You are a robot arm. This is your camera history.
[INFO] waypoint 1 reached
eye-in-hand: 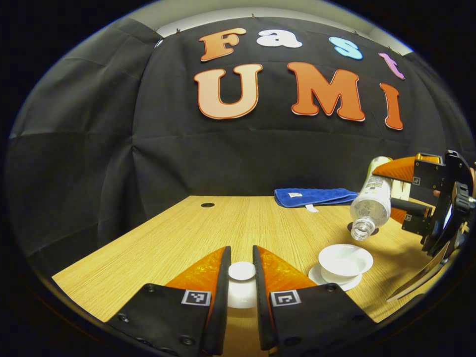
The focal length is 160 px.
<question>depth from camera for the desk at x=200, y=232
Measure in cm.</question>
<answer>39</answer>
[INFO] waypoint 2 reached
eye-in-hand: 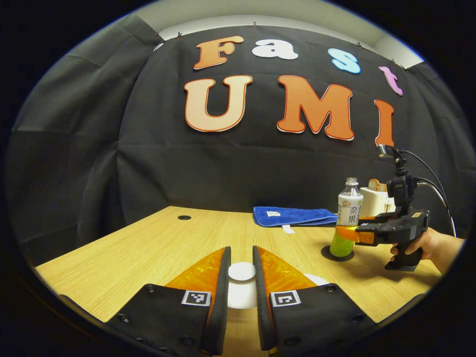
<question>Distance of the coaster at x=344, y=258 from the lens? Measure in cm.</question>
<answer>29</answer>
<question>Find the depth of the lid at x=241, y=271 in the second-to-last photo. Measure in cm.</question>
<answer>10</answer>
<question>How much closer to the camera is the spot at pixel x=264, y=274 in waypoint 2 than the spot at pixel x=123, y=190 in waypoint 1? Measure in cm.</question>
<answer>45</answer>
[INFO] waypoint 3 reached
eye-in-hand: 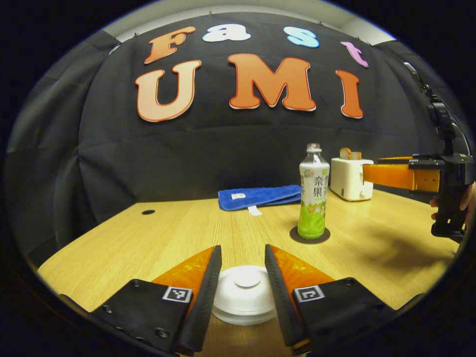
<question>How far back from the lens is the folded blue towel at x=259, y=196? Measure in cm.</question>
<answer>58</answer>
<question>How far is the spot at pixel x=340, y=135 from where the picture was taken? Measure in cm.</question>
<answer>53</answer>
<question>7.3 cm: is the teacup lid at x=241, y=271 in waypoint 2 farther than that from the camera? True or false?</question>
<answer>true</answer>
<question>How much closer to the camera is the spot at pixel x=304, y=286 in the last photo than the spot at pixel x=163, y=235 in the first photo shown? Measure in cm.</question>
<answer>28</answer>
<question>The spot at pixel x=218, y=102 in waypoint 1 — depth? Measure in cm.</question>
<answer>61</answer>
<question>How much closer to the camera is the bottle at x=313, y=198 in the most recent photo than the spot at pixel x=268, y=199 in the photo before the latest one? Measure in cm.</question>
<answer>39</answer>
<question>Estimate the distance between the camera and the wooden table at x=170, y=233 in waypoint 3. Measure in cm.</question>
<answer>38</answer>
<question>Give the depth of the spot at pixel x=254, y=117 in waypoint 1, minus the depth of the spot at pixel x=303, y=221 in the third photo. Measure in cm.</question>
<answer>31</answer>
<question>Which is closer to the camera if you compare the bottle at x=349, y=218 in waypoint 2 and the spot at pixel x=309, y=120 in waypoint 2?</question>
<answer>bottle at x=349, y=218 in waypoint 2</answer>
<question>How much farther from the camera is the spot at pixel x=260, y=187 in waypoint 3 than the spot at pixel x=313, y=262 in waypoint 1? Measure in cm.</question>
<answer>40</answer>
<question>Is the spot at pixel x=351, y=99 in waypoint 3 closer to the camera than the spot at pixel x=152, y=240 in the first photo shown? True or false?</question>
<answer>false</answer>
